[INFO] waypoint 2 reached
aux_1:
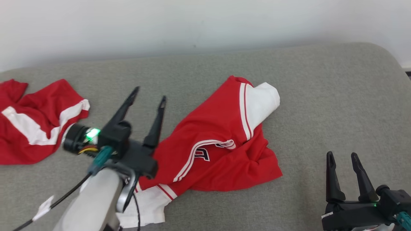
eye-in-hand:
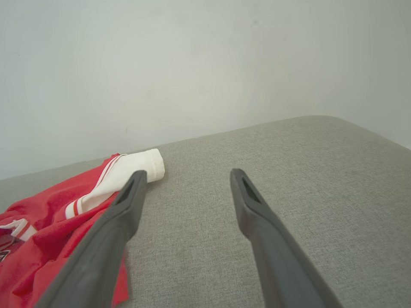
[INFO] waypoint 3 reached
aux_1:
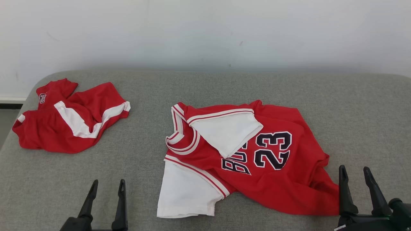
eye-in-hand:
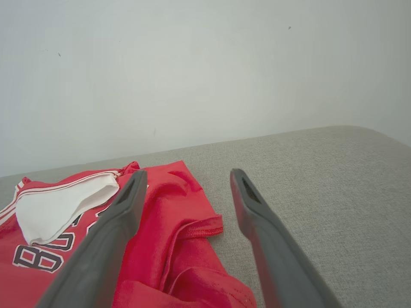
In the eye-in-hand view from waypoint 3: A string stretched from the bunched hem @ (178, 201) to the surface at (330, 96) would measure 51.5 cm.
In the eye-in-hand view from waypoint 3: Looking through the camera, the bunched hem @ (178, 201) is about 23.4 cm away.
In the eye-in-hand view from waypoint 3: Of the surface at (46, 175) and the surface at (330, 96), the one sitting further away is the surface at (330, 96).
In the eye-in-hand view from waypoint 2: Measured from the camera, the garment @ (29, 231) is 18.8 cm away.
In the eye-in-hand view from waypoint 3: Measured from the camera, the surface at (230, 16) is 47.0 cm away.
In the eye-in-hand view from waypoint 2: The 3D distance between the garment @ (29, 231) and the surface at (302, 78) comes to 62.7 cm.
